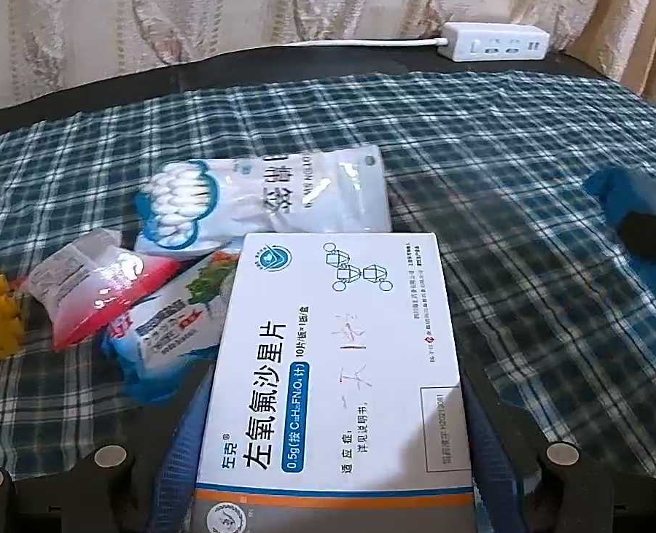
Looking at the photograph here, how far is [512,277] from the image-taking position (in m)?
0.230

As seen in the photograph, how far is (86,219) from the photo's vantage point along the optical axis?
0.250 meters

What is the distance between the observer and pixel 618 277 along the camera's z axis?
0.233 metres

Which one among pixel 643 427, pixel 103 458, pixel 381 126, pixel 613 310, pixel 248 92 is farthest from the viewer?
pixel 248 92

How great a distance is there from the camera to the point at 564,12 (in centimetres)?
52.7

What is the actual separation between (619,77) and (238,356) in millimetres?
739

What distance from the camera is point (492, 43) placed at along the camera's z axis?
1.633 feet

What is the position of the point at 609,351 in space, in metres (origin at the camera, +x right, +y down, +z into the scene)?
(0.143, 0.045, 0.195)

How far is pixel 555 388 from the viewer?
180 millimetres

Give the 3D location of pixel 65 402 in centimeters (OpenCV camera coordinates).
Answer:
(-11.4, 6.0, 16.5)

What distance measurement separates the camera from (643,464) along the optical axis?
0.490 ft

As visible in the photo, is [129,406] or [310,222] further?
[310,222]

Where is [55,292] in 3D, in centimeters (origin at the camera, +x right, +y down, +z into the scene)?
(-11.9, 1.3, 17.1)

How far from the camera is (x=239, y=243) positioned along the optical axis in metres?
0.209

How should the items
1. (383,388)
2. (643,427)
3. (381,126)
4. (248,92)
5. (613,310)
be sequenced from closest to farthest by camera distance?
(383,388) → (643,427) → (613,310) → (381,126) → (248,92)

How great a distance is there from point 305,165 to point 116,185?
146 mm

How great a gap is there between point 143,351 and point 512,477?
0.458 feet

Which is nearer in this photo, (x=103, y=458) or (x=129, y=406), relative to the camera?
(x=103, y=458)

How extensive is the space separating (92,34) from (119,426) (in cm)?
39.4

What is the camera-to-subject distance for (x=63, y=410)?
6.39 inches

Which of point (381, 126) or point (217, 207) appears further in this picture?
point (381, 126)

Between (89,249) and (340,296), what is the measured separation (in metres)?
0.131

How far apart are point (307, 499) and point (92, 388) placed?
0.128 metres
